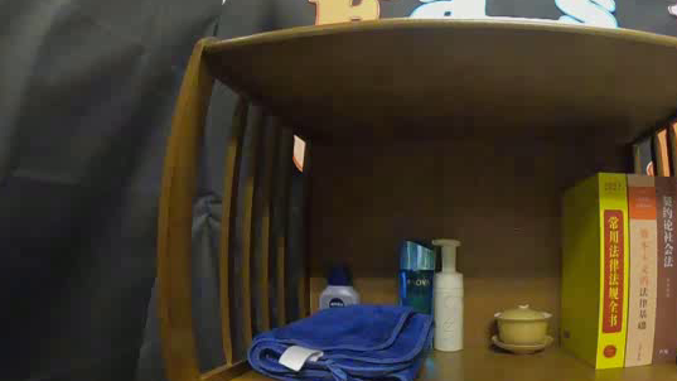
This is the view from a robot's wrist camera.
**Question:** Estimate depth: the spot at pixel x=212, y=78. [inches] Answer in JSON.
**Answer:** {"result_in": 16.6}

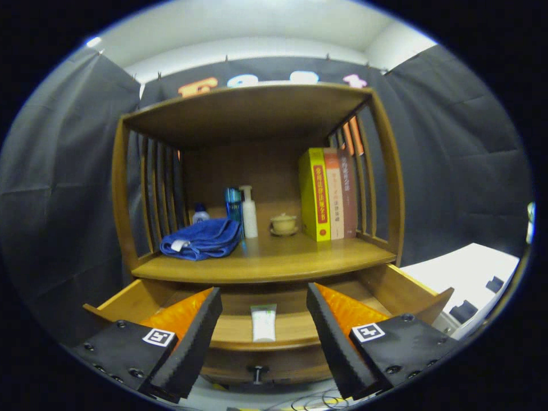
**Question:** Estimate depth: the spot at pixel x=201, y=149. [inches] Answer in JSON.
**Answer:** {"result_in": 26.2}

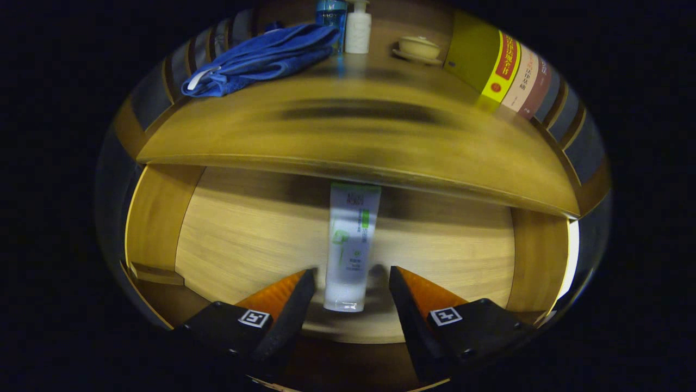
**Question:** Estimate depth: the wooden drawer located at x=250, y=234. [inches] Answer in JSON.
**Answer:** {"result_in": 6.7}

